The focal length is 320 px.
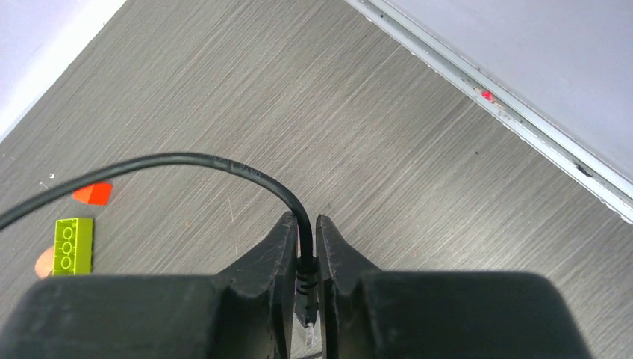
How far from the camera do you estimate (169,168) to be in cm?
36.0

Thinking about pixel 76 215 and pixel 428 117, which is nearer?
pixel 428 117

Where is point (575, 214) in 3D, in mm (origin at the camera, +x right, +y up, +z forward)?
(210, -24, 254)

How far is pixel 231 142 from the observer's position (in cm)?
34.5

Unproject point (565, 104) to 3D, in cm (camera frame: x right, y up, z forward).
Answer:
(19.4, 6.1, 24.4)

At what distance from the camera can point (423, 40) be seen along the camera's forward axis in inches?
12.11

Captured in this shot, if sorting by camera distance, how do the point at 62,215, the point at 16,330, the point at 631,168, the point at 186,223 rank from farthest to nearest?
1. the point at 62,215
2. the point at 186,223
3. the point at 631,168
4. the point at 16,330

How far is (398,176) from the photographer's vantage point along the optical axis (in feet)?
0.967

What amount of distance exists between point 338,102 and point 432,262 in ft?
0.565

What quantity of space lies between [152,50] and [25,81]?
0.192m

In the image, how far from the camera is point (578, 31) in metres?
0.194

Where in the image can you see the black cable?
[186, 159]

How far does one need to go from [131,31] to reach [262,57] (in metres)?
0.194

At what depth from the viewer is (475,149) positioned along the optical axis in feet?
0.922

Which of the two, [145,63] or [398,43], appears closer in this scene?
[398,43]

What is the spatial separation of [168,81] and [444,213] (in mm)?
336

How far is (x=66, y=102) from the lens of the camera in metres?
0.418

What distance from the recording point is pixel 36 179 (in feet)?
1.347
